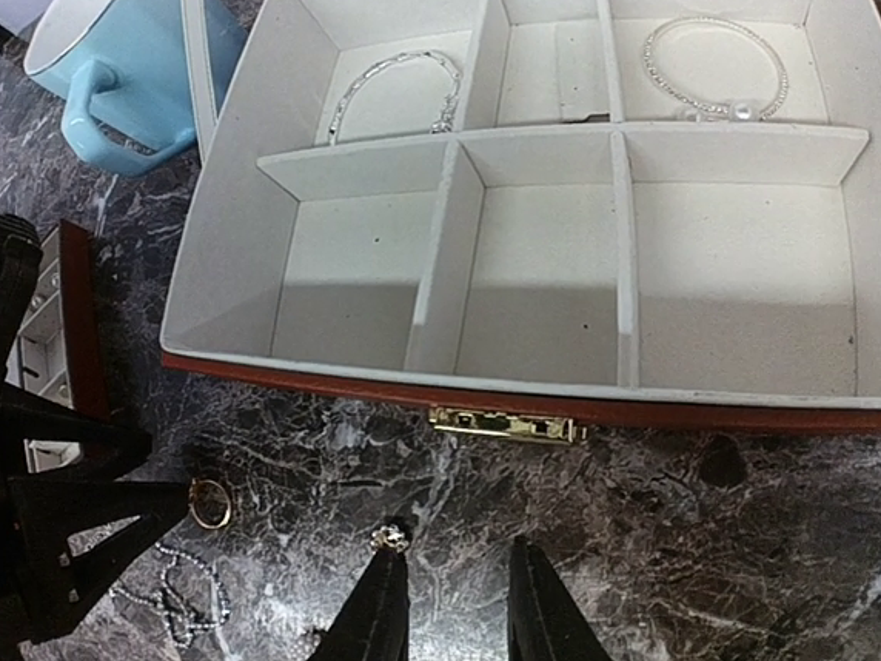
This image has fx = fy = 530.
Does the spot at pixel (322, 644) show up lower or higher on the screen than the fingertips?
lower
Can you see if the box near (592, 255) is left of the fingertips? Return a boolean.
false
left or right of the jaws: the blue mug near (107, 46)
left
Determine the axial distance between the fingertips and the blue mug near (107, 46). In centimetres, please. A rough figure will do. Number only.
12
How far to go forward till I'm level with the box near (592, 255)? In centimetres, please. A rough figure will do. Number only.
10
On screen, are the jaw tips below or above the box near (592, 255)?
below
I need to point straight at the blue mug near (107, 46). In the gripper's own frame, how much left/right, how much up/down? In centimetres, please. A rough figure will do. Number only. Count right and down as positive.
(-13, -11)
